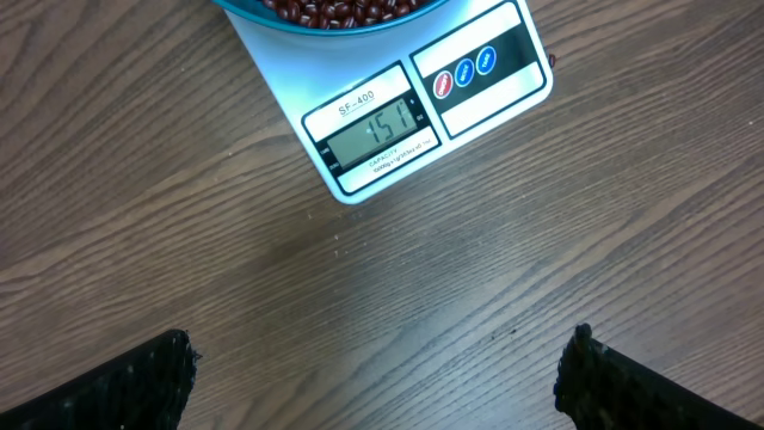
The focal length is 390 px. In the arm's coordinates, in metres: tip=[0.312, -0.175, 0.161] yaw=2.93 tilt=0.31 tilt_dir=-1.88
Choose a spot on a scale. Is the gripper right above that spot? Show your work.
Scale: at (417, 108)
Going straight down, the gripper lands at: (375, 229)
Offset right in the image ≈ 0.024 m
Offset up in the image ≈ 0.078 m
Image right, in the arm's axes = (cos(yaw), sin(yaw)) = (cos(2.93), sin(2.93)) = (-0.978, 0.210)
Image up, in the arm's axes = (-sin(yaw), cos(yaw)) = (-0.210, -0.978)
Move = offset right · image right + offset up · image up = 0.024 · (-0.978, 0.210) + 0.078 · (-0.210, -0.978) = (-0.040, -0.071) m
New position = tip + move = (0.312, -0.175) + (-0.040, -0.071) = (0.272, -0.246) m
Length of the move = √((-0.040)² + (-0.071)²) = 0.081 m
Lined up (within 0.02 m)? 0.081 ≥ 0.02, so no
